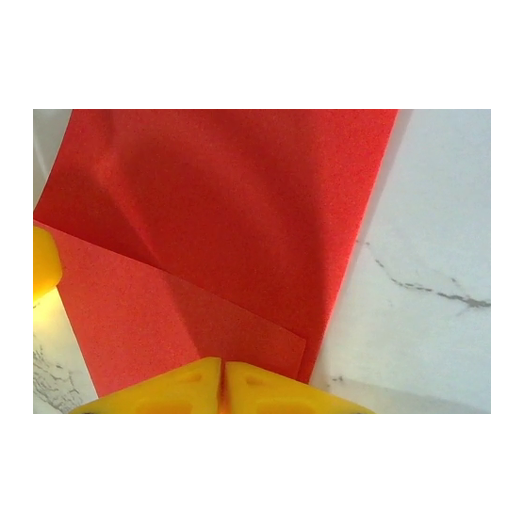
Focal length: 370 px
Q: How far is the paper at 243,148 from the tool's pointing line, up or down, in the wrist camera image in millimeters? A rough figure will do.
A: Up: 53 mm.
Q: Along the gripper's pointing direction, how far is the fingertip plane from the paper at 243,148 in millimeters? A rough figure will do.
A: 23 mm.
